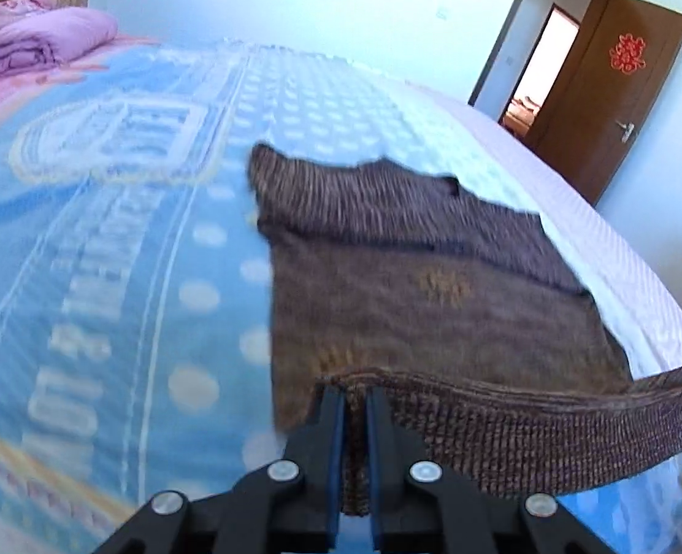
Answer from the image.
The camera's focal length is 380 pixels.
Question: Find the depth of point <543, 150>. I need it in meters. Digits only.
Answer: 2.571

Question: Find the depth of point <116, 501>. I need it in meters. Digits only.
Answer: 0.137

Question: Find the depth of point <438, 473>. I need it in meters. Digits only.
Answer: 0.073

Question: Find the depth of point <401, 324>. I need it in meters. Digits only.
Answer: 0.288

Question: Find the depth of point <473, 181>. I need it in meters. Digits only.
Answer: 0.606

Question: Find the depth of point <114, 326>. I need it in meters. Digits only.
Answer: 0.209

